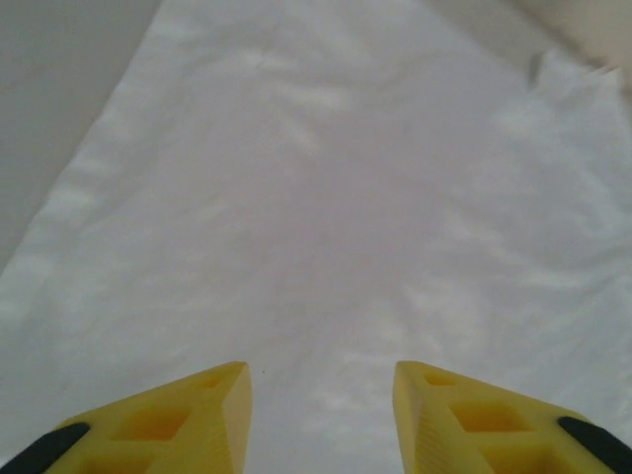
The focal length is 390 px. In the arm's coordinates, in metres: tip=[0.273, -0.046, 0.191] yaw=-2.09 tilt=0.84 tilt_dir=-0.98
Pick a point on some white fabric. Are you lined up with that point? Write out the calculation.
White fabric: at (314, 192)
Spot straight below the gripper: (201, 362)
Gap right in the image ≈ 0.079 m
Gap up in the image ≈ 0.128 m
Image right, in the arm's axes = (cos(yaw), sin(yaw)) = (cos(-2.09), sin(-2.09)) = (-0.496, -0.868)
Image up, in the arm's axes = (-sin(yaw), cos(yaw)) = (0.868, -0.496)
Move = gap right · image right + gap up · image up = 0.079 · (-0.496, -0.868) + 0.128 · (0.868, -0.496) = (0.072, -0.132) m
Target = tip + move = (0.273, -0.046) + (0.072, -0.132) = (0.345, -0.178) m
Distance to move = √(0.072² + (-0.132)²) = 0.150 m
Lined up (within 0.02 m)? 0.150 ≥ 0.02, so no
